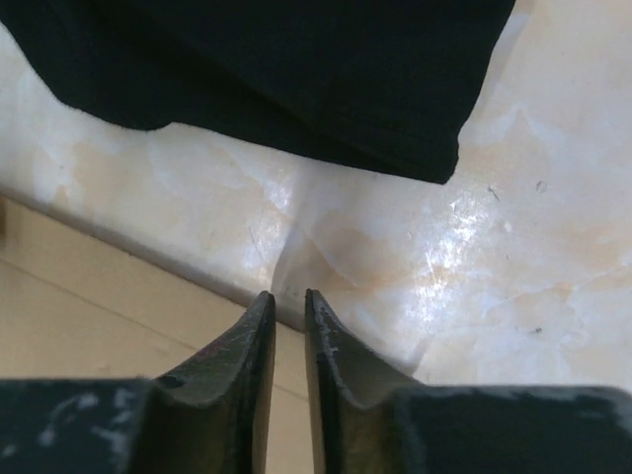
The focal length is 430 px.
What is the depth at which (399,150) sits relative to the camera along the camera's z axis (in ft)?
0.379

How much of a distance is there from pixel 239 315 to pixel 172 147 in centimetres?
6.4

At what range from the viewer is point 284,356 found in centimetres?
16.1

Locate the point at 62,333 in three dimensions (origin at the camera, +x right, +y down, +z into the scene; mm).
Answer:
(-103, 39, 168)

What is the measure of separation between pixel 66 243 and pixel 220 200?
0.205ft

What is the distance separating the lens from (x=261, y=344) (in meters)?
0.115

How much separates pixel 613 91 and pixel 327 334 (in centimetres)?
10.9

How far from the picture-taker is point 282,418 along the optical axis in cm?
17.1

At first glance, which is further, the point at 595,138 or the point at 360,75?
the point at 595,138

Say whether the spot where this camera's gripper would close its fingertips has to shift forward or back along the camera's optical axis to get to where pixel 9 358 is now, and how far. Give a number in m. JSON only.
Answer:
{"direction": "forward", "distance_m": 0.027}

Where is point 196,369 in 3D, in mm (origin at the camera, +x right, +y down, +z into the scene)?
(-23, 25, 79)

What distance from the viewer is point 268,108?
122 millimetres

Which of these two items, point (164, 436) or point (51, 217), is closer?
point (164, 436)

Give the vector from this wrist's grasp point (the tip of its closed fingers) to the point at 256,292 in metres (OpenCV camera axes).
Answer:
(-0.013, -0.001, 0.008)

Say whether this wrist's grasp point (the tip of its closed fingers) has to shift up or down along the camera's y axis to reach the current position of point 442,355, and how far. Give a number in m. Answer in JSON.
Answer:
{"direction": "down", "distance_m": 0.022}

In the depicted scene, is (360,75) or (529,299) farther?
(529,299)

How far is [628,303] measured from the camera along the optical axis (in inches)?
5.70

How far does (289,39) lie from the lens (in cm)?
11.1

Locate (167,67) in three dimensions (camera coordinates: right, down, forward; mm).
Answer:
(-43, -49, 122)

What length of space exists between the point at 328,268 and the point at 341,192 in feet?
0.090

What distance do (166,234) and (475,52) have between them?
0.114 metres

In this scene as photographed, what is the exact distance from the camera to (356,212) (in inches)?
5.66

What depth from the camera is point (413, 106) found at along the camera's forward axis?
0.112 m

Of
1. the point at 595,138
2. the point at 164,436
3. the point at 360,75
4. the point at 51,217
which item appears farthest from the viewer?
the point at 51,217

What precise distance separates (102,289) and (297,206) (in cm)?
8.3

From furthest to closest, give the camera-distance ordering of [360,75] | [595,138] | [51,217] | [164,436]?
1. [51,217]
2. [595,138]
3. [360,75]
4. [164,436]

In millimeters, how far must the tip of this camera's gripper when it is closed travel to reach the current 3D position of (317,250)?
19
